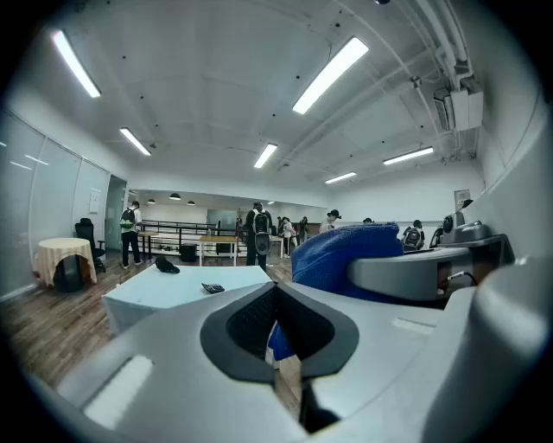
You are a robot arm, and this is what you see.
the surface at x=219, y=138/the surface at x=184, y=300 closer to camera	the surface at x=184, y=300
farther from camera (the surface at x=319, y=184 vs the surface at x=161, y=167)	the surface at x=319, y=184
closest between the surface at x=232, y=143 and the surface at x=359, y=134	the surface at x=359, y=134
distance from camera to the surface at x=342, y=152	336 cm
